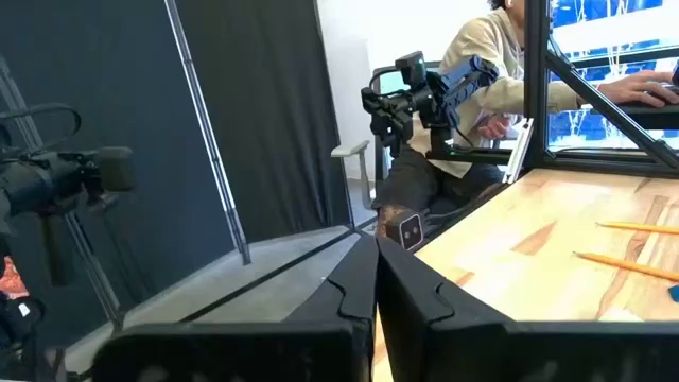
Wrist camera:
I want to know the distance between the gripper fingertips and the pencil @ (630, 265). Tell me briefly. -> Roughly 412 mm.
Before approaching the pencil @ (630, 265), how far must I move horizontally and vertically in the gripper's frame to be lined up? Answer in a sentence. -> Go 304 mm right and 155 mm down.
